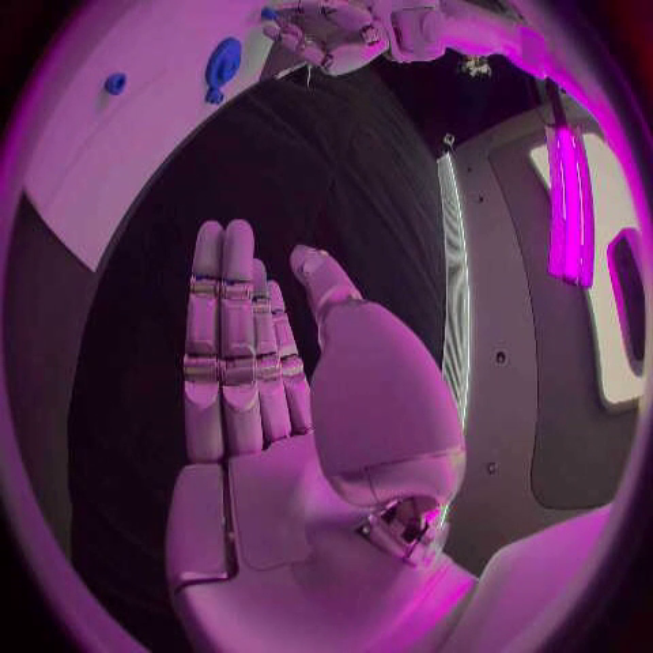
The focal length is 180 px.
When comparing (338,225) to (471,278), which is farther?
(471,278)

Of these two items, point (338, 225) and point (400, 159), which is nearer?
point (338, 225)

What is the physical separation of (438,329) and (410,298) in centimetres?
61.8

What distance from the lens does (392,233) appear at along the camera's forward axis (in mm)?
1110

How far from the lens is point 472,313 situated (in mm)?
1428

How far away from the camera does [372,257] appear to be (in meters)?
0.966

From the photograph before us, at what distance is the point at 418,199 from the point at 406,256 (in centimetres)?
69.2

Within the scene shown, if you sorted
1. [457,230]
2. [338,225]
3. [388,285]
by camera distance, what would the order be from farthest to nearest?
[457,230], [388,285], [338,225]

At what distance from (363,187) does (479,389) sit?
1608mm

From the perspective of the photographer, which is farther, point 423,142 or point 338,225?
point 423,142

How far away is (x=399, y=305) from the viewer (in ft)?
3.649

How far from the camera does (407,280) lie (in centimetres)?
119.4

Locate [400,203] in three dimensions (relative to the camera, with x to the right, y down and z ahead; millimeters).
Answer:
(604, -755, 1217)

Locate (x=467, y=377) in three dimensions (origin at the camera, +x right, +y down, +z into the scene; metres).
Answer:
(1.331, 0.380, 1.345)

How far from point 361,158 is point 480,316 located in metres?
1.532

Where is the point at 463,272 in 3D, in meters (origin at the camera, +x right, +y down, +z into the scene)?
(1.503, -0.453, 1.583)

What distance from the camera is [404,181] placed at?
1.307 m

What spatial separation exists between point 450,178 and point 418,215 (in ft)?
4.427

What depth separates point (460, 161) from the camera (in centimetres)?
175.2

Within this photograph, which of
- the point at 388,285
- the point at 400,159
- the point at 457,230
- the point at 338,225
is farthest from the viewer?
the point at 457,230

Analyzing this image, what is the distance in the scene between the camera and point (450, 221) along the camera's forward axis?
180.6 cm

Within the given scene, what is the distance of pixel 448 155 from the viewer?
1939 millimetres

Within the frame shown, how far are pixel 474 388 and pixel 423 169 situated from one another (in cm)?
199.5
